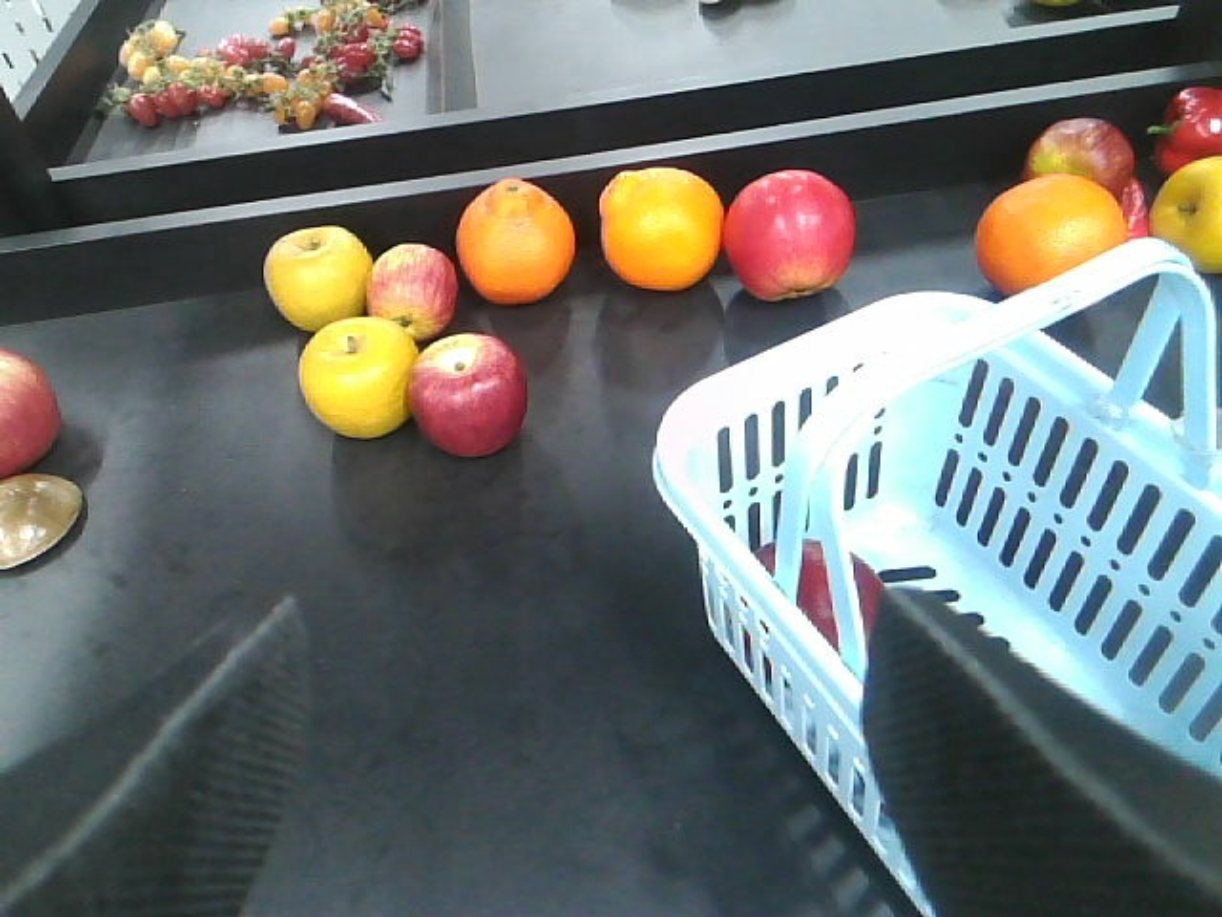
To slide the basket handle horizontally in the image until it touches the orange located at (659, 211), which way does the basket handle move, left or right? left
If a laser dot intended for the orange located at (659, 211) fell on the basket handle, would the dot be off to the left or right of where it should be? right
